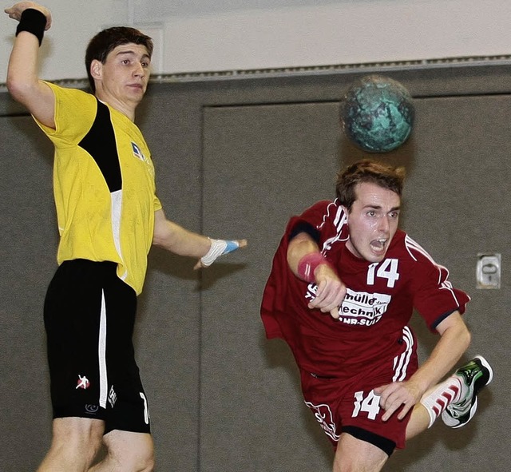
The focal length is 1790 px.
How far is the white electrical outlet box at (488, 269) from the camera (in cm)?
1024.2
